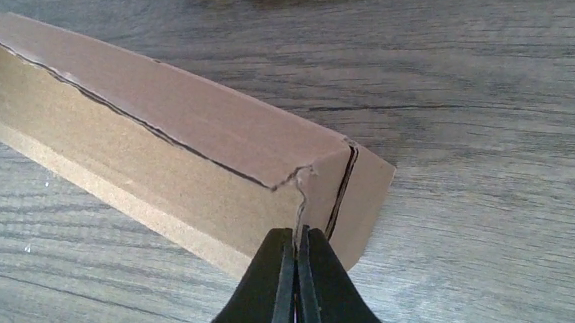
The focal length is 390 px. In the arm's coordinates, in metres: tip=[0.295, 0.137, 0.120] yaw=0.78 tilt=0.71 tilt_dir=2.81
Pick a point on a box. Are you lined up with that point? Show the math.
Box: pixel (144, 151)
Spot straight below the gripper: (357, 225)
Gap right in the picture ~ -0.062 m
Gap up in the picture ~ 0.028 m
Picture right, in the arm's axes = (cos(yaw), sin(yaw)) = (cos(0.78), sin(0.78)) = (0.711, 0.703)
Picture up, in the arm's axes = (-sin(yaw), cos(yaw)) = (-0.703, 0.711)
Move = gap right * picture right + gap up * picture up = -0.062 * (0.711, 0.703) + 0.028 * (-0.703, 0.711) = (-0.064, -0.024) m
Goal = tip + move = (0.295, 0.137) + (-0.064, -0.024) = (0.231, 0.113) m
Distance to move = sqrt((-0.064)**2 + (-0.024)**2) = 0.068 m
Lined up (within 0.02 m)? 0.068 >= 0.02, so no
